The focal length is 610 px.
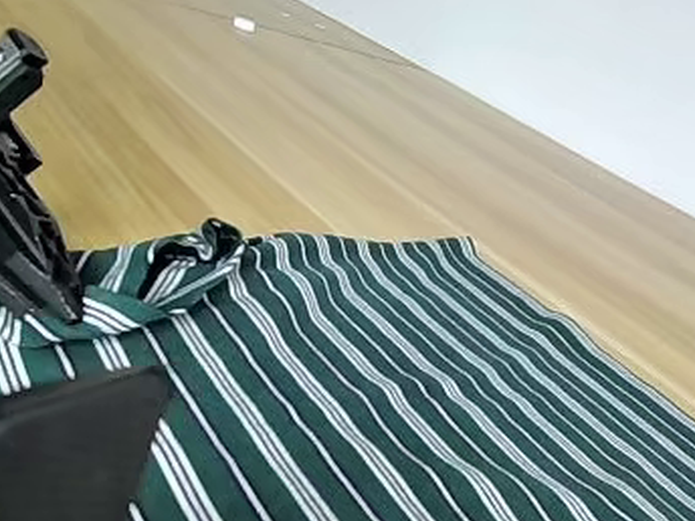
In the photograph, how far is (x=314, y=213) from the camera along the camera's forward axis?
0.429m

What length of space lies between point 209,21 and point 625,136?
503 mm

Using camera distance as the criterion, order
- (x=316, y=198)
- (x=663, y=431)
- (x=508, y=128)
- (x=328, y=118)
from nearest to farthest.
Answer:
(x=663, y=431)
(x=316, y=198)
(x=328, y=118)
(x=508, y=128)

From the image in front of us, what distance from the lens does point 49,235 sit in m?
0.274

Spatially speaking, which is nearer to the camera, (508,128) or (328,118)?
(328,118)

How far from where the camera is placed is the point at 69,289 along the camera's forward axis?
0.268 meters

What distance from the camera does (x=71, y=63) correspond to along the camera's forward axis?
0.515 metres

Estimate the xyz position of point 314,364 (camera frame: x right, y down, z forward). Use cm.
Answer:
(-1.6, 4.9, 28.7)

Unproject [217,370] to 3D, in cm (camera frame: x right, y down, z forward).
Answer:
(-5.6, 4.8, 26.8)

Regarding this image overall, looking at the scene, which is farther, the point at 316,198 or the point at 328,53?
the point at 328,53

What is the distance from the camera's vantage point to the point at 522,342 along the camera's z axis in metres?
0.355

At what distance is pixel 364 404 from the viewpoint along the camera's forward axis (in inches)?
10.69

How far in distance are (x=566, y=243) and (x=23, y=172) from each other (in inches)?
16.16

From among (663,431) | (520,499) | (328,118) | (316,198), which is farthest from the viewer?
(328,118)

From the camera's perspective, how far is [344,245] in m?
0.387

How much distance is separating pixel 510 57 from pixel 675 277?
1.285ft

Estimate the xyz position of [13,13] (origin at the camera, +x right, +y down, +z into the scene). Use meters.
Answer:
(-0.274, -0.201, 0.568)

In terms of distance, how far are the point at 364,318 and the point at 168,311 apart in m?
0.101

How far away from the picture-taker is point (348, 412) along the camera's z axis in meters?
0.263

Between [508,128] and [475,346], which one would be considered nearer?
[475,346]

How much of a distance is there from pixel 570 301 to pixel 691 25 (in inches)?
16.82

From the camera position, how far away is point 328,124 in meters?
0.588

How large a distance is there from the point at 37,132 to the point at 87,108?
0.056 m
